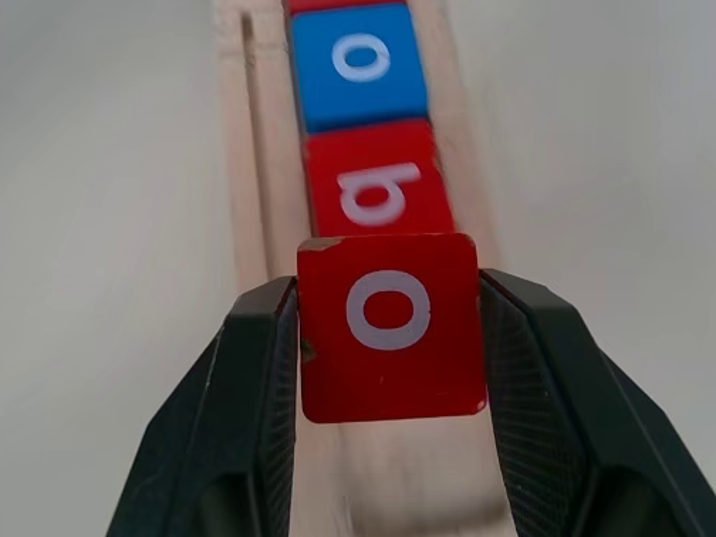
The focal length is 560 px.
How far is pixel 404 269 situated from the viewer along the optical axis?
9.7cm

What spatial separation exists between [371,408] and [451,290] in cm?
2.5

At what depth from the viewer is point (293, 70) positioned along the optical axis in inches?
5.57

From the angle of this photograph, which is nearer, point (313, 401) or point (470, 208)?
point (313, 401)

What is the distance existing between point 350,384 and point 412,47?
8.4 cm

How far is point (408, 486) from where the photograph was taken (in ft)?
0.412

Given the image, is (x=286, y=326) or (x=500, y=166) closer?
(x=286, y=326)

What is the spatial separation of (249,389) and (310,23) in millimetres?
103

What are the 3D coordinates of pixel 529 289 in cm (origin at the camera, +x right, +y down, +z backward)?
(2.6, 0.3, -8.7)

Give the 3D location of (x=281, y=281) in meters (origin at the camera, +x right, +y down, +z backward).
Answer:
(-0.013, 0.002, -0.095)

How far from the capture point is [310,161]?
12.8 centimetres

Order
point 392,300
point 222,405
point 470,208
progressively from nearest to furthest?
point 222,405
point 392,300
point 470,208

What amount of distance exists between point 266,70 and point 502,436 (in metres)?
0.110

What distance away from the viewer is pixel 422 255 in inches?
3.82

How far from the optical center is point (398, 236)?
97 mm

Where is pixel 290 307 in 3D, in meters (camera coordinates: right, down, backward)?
(-0.011, 0.006, -0.089)

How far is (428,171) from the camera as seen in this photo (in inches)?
4.94

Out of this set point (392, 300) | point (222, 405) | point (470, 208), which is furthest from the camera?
point (470, 208)

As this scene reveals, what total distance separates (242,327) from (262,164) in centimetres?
7.6

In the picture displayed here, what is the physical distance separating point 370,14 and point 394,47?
0.45 inches

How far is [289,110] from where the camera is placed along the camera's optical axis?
0.144 m

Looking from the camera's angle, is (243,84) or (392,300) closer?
(392,300)

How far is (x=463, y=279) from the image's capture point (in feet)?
0.319
